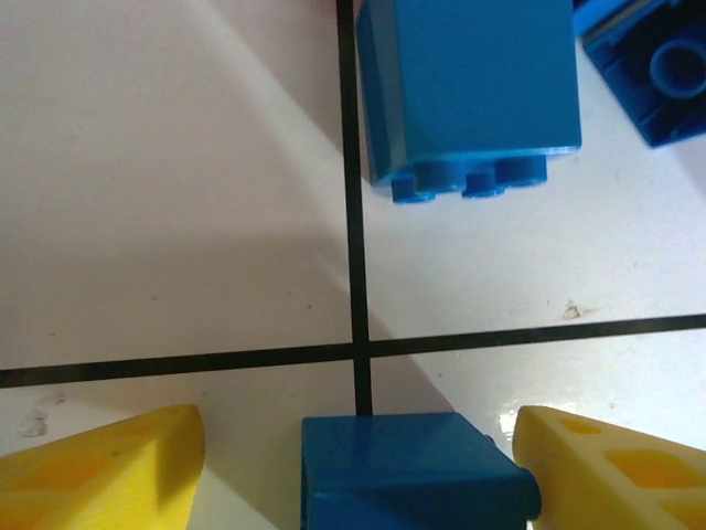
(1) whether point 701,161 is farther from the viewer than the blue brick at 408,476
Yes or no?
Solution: yes
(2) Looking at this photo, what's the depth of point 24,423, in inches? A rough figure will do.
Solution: 4
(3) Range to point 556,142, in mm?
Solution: 74
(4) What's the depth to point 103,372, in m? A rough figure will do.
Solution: 0.09
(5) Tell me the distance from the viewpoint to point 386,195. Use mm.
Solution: 101
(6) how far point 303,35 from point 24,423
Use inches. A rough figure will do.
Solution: 4
